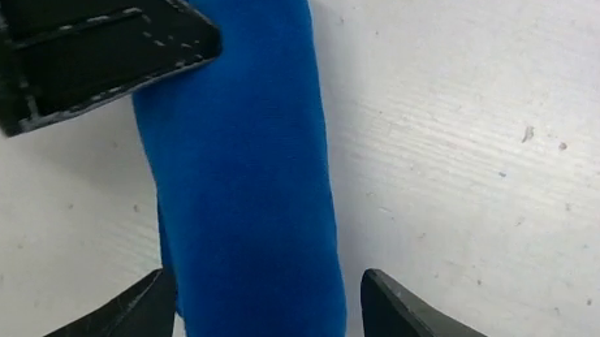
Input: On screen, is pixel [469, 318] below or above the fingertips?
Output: below
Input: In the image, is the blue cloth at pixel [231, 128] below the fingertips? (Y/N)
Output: N
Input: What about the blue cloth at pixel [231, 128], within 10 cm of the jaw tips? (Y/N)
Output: Y
